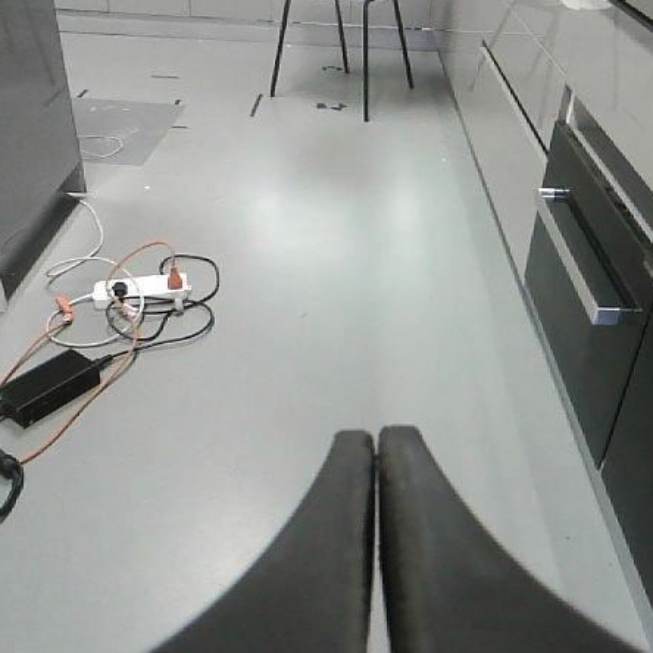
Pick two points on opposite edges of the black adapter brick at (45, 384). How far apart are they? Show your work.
Physical span ~ 9.7 cm
Opposite edges: (35, 366), (59, 407)
Span in the image = sqrt((59 - 35)**2 + (407 - 366)**2) = 48 px
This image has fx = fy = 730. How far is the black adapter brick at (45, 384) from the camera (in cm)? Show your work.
Distance = focal length * physical span / span in the image = 730 * 9.7 / 48 = 147.5 cm
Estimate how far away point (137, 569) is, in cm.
113.2
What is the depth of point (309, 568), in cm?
7.6
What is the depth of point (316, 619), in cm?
6.6
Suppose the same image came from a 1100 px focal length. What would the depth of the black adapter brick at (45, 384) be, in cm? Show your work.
Distance = focal length * physical span / span in the image = 1100 * 9.7 / 48 = 222.3 cm
